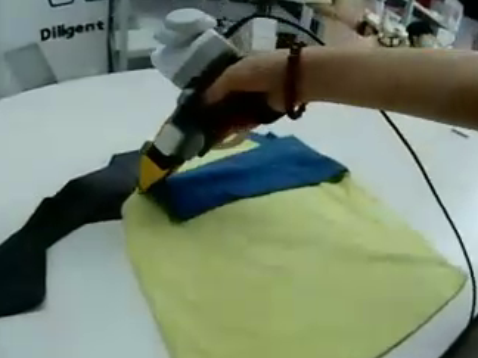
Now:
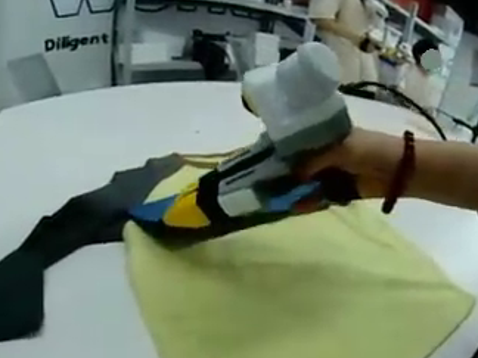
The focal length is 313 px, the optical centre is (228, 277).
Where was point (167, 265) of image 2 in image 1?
[163, 240]
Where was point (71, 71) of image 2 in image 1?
[67, 59]
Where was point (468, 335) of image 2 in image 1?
[459, 308]
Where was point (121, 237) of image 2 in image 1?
[120, 215]
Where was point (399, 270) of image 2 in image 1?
[390, 244]
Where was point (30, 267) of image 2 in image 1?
[32, 246]
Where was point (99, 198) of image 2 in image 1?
[98, 179]
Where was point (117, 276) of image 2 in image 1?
[115, 251]
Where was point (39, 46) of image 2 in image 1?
[34, 36]
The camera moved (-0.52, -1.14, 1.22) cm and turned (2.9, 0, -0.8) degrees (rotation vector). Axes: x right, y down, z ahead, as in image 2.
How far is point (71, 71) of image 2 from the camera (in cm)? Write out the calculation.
Match in image 1: (67, 59)
Lens distortion: too large to triangulate
Estimated depth ≈ 188.5 cm
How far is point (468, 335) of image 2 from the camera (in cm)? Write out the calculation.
Match in image 1: (459, 308)
Lens distortion: too large to triangulate
Estimated depth ≈ 27.7 cm
